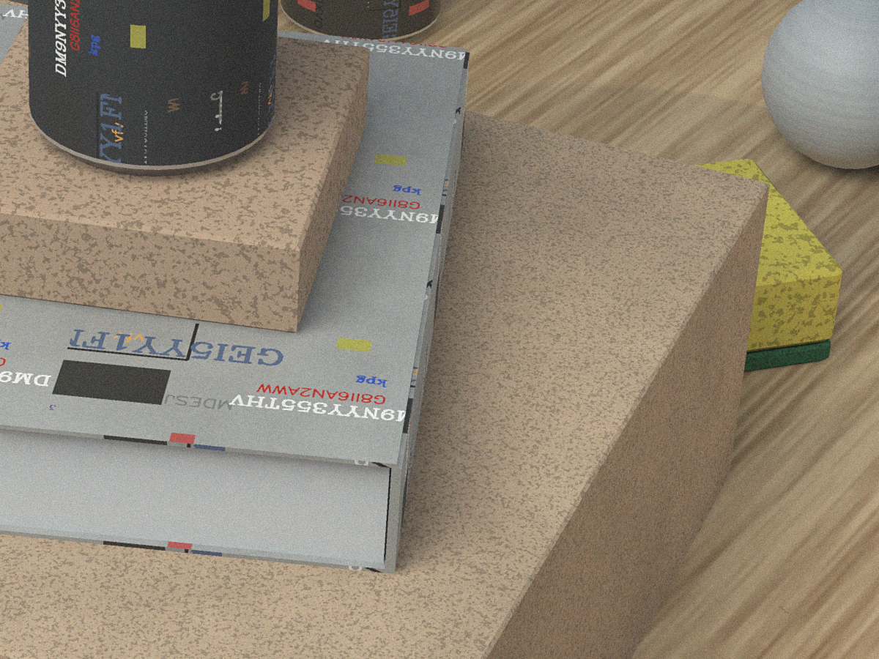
i need the depth for the spot at (664, 488)
A rough figure will do. -> 74 cm.
Camera-to-box at pixel (187, 224) range? A rough figure will do. -> 64 cm.
Tell me the distance from the viewpoint to the spot at (427, 225). A rough figure will do. -> The camera is 69 cm from the spot at (427, 225).
does the spot at (403, 549) exceed 50 cm in distance from the camera
Reply YES or NO. -> YES
Checking: how far is the box at pixel (187, 224) from the spot at (266, 581)? A rough figure will do. -> About 8 cm, straight-line.
